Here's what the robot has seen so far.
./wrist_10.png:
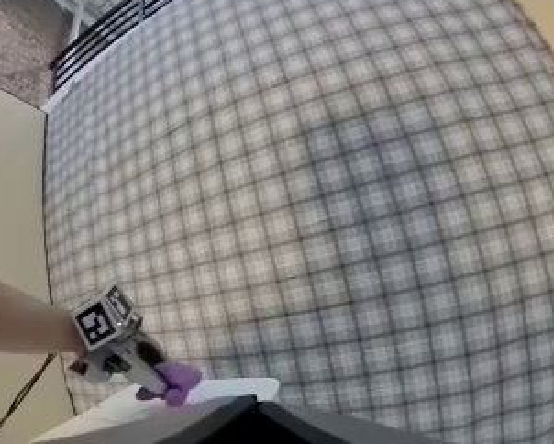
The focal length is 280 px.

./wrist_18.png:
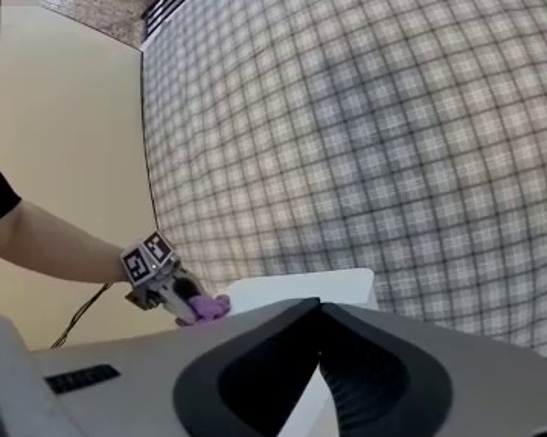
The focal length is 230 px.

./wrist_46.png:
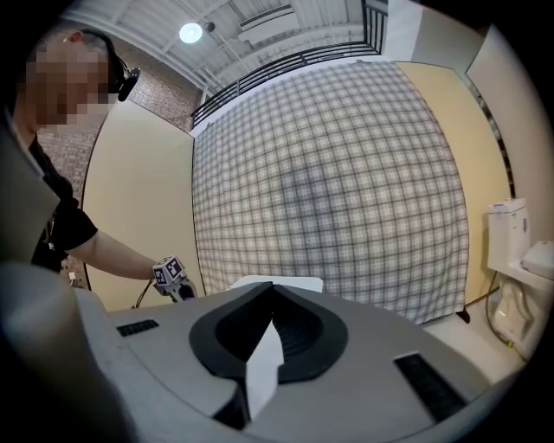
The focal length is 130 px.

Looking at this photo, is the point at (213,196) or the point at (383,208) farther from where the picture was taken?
the point at (213,196)
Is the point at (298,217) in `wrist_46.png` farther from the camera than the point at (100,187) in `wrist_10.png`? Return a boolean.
false
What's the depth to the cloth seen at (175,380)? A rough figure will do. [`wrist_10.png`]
36cm
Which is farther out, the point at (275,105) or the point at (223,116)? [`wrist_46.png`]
the point at (223,116)
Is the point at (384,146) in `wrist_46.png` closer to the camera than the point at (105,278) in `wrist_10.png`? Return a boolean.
true
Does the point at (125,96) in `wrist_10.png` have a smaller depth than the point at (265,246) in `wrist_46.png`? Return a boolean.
false
